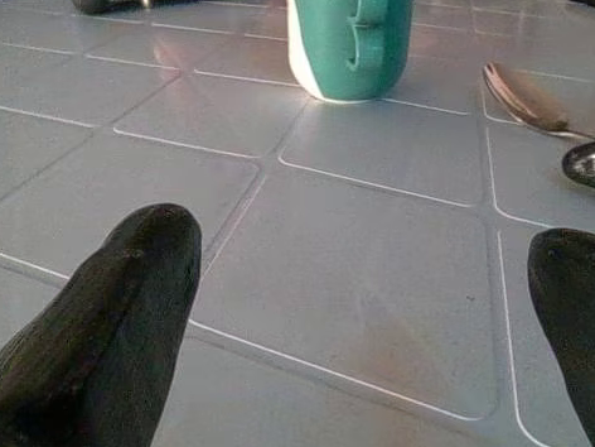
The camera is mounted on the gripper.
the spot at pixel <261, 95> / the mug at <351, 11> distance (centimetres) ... 9
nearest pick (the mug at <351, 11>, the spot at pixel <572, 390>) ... spot at pixel <572, 390>
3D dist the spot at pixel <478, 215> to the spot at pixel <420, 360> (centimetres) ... 9
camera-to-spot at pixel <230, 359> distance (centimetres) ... 16
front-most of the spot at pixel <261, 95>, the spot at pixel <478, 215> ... spot at pixel <478, 215>
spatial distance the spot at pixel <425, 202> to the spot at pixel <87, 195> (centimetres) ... 15
